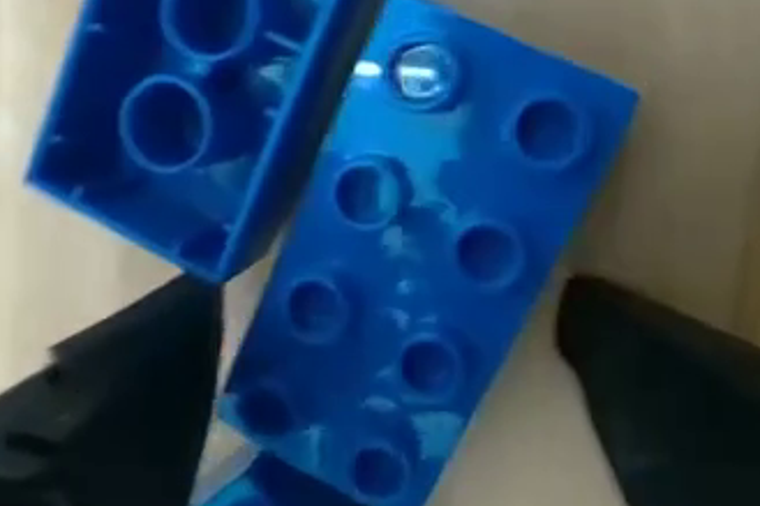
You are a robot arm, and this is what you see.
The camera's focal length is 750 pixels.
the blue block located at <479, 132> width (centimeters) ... 3
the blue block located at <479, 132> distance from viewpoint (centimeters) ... 8
